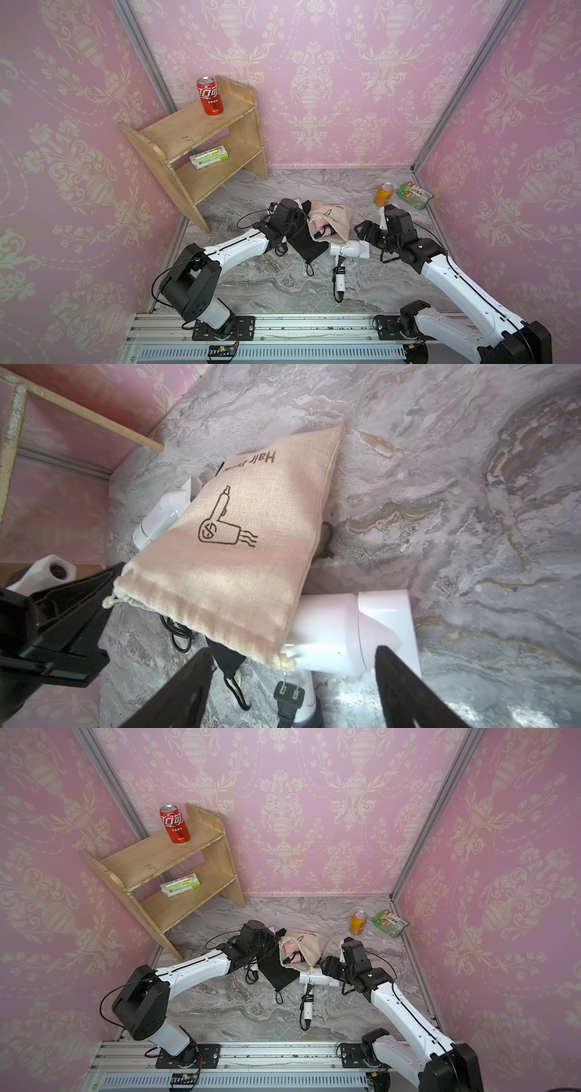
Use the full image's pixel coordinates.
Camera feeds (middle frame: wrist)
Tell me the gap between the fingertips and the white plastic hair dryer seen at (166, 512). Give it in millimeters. 342 millimeters
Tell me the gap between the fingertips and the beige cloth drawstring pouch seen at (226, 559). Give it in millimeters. 137 millimeters
